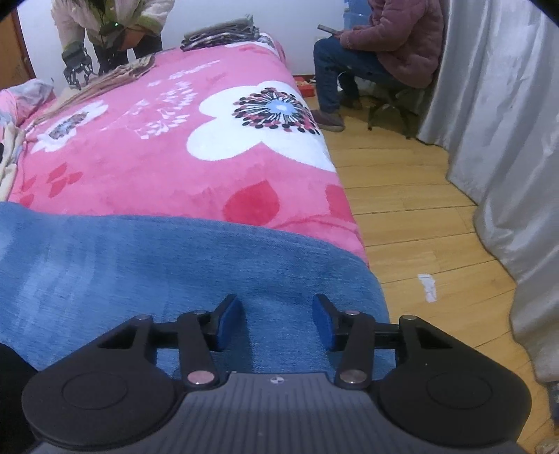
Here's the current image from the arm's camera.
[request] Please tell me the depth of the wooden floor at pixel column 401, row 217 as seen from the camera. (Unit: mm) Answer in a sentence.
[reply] In camera coordinates, the wooden floor at pixel column 401, row 217 has a depth of 853 mm.
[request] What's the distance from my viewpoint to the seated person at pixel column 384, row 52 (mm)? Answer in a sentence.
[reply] The z-distance from the camera to the seated person at pixel column 384, row 52 is 804 mm.
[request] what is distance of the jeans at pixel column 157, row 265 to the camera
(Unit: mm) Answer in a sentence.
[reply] From where the picture was taken, the jeans at pixel column 157, row 265 are about 179 mm away.
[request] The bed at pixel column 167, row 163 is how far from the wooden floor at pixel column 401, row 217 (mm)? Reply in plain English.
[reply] Straight-line distance, the wooden floor at pixel column 401, row 217 to the bed at pixel column 167, row 163: 813 mm.
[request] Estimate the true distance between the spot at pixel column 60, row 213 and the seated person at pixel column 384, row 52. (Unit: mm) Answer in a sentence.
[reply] From the spot at pixel column 60, row 213 to the seated person at pixel column 384, row 52 it is 1167 mm.
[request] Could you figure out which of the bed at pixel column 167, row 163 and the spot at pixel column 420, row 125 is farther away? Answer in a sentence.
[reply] In terms of distance to the camera, between the bed at pixel column 167, row 163 and the spot at pixel column 420, row 125 the larger belongs to the spot at pixel column 420, row 125.
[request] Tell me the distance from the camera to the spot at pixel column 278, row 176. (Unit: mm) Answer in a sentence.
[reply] Looking through the camera, the spot at pixel column 278, row 176 is about 232 mm away.
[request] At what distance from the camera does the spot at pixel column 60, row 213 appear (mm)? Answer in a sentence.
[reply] The camera sees the spot at pixel column 60, row 213 at a depth of 243 mm.
